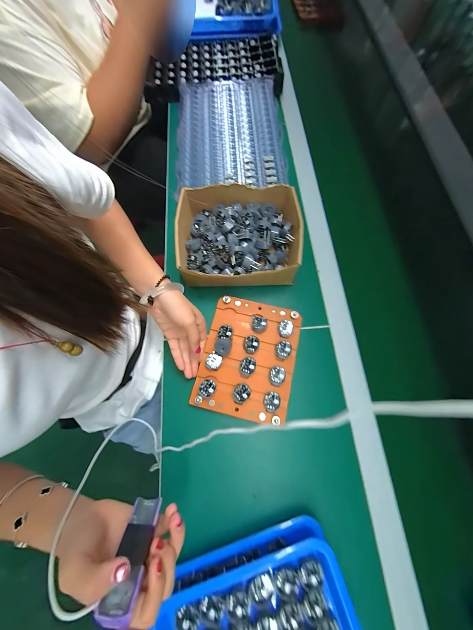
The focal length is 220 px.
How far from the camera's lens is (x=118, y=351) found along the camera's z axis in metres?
0.23

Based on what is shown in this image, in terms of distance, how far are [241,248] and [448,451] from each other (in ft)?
1.71

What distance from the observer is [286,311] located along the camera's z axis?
38.3 centimetres

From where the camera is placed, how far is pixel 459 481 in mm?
374

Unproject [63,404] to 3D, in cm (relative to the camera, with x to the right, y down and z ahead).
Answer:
(-17.1, 8.8, 21.6)

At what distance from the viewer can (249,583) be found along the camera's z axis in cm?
25.5

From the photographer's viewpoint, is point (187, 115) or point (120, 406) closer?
point (120, 406)

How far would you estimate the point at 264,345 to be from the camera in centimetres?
36.9

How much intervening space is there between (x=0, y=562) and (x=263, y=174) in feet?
5.32

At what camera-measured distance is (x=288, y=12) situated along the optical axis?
0.77 m

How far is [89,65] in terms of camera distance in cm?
47.0

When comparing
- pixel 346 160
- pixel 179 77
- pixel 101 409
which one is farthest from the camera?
pixel 346 160

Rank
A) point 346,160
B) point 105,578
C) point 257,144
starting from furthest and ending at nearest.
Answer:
point 346,160 → point 257,144 → point 105,578

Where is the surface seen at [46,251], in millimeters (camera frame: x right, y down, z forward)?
(-125, -42, 144)

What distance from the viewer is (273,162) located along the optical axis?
1.527 feet

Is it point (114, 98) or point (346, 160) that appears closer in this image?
point (114, 98)

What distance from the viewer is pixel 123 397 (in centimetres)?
37.9

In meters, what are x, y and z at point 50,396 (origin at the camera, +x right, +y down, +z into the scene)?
(-0.168, 0.074, 0.198)

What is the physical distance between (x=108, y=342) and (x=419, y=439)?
0.56m

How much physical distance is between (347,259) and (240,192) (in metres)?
0.66

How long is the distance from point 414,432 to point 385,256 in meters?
0.62

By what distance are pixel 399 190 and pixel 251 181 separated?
0.97 metres

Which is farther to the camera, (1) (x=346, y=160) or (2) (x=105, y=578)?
(1) (x=346, y=160)
